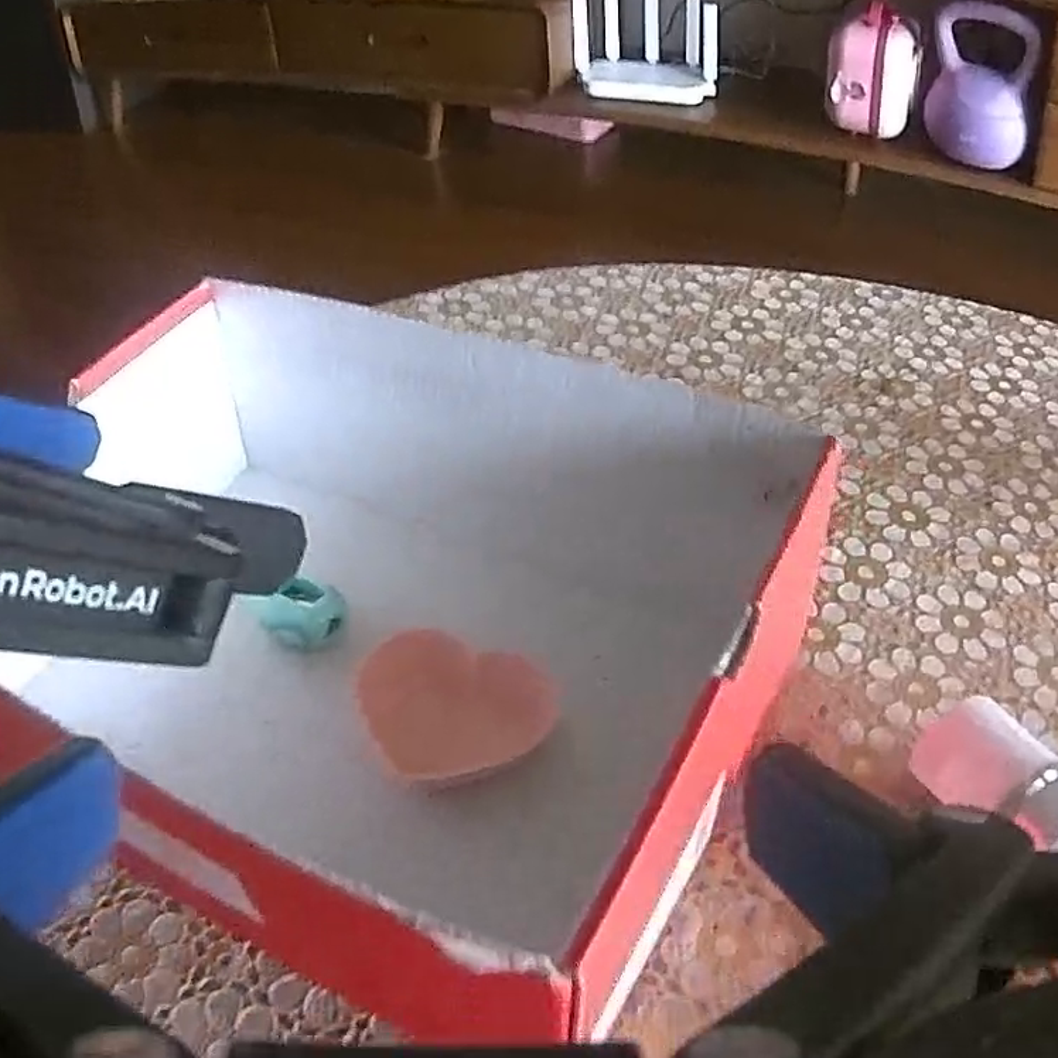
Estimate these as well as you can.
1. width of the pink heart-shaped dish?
around 7.1 centimetres
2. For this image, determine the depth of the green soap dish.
not in the image
